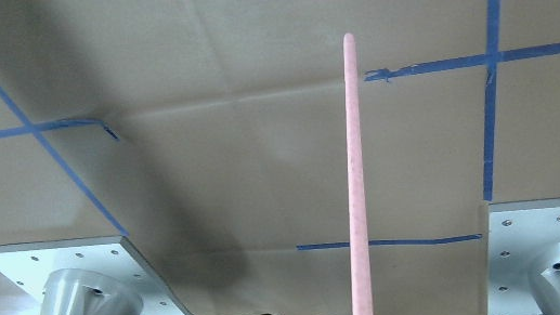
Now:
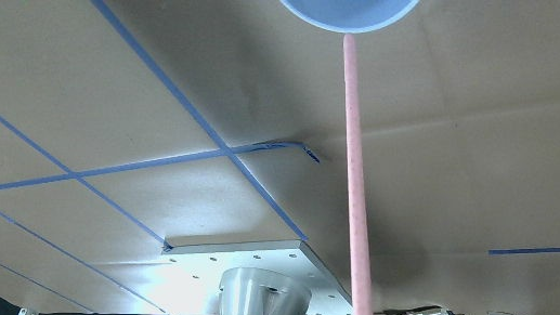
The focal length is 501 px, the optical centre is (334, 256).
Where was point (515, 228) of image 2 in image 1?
[312, 220]
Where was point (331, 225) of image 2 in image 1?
[148, 217]
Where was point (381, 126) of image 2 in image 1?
[171, 104]
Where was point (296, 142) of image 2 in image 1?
[95, 119]
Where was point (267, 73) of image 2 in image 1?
[56, 43]
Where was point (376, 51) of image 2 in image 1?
[149, 26]
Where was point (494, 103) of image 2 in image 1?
[260, 84]
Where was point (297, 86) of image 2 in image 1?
[86, 58]
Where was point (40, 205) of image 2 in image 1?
out of view
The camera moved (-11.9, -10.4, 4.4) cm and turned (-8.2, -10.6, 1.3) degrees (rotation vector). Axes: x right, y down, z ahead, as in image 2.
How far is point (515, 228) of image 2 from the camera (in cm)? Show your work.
Same point in image 1: (312, 220)
Lens distortion: small
With the camera's turn undone = (312, 220) rotated by (8.2, 10.6, -1.3) degrees = (404, 145)
Parallax in x = 404 - 515 = -111 px
Pixels from centre = 404 - 334 = 70 px
Depth = (focal length · move right - pixels from centre · move ahead) / parallax = (501 · (-11.9) - 70 · 4.4) / (-111) = (-5961.9 - 308) / (-111) = -6269.9 / (-111) = 56.5 cm
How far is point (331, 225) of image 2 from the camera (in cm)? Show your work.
Same point in image 1: (148, 217)
Lens distortion: small
With the camera's turn undone = (148, 217) rotated by (8.2, 10.6, -1.3) degrees = (244, 150)
Parallax in x = 244 - 331 = -87 px
Pixels from centre = 244 - 334 = -90 px
Depth = (focal length · move right - pixels from centre · move ahead) / parallax = (501 · (-11.9) - (-90) · 4.4) / (-87) = (-5961.9 - (-396)) / (-87) = -5565.9 / (-87) = 64.0 cm
